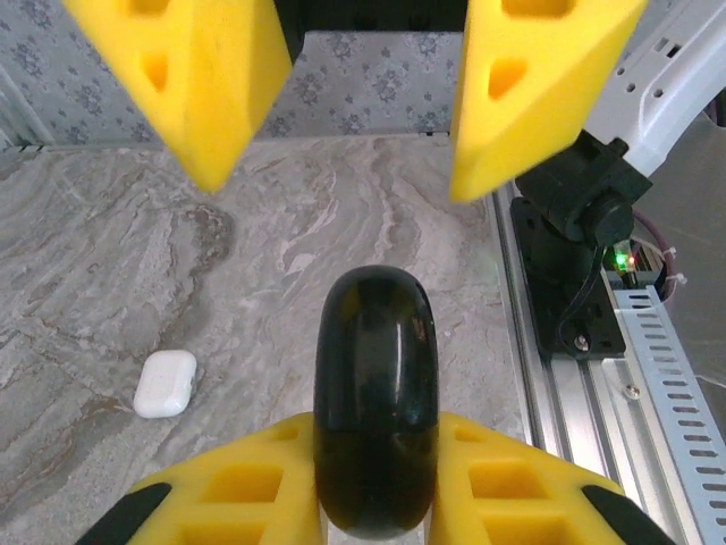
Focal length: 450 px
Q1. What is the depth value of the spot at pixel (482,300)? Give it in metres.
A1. 0.422 m

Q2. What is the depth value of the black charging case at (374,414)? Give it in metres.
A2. 0.061 m

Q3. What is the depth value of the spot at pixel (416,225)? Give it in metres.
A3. 0.493 m

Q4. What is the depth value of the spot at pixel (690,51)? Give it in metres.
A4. 0.277 m

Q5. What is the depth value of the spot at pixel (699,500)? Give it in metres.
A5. 0.301 m

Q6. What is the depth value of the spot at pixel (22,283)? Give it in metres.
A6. 0.483 m

